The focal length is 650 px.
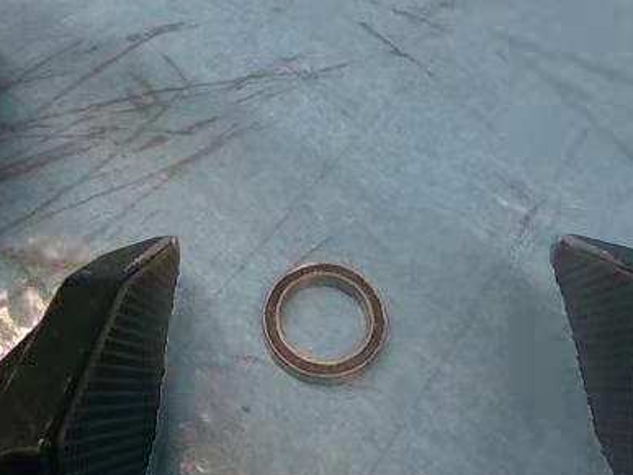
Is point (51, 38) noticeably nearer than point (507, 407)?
No

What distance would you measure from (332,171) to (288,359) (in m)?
0.040

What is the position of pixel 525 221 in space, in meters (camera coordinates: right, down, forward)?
(0.040, -0.003, 0.125)

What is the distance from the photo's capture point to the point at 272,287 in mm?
114

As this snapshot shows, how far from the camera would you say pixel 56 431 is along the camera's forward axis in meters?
0.062

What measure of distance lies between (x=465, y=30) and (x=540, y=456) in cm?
9.6

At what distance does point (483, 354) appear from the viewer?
0.364 feet

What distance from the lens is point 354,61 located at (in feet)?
0.471

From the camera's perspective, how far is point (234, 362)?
0.349 ft

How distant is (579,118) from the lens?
141 millimetres

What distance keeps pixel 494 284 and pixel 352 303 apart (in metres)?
0.026

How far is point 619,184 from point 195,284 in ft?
0.284

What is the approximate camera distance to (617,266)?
8.7 centimetres

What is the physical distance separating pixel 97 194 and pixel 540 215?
0.278 ft

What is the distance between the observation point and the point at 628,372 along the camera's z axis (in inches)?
3.27

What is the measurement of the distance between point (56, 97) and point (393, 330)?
0.273 ft

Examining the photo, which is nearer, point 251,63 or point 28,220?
point 28,220

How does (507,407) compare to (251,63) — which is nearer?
(507,407)

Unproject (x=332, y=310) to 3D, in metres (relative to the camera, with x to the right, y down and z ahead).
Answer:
(0.003, 0.012, 0.113)

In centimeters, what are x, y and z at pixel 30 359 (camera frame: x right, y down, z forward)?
(-3.1, 1.3, 6.9)

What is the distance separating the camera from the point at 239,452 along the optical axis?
99 mm
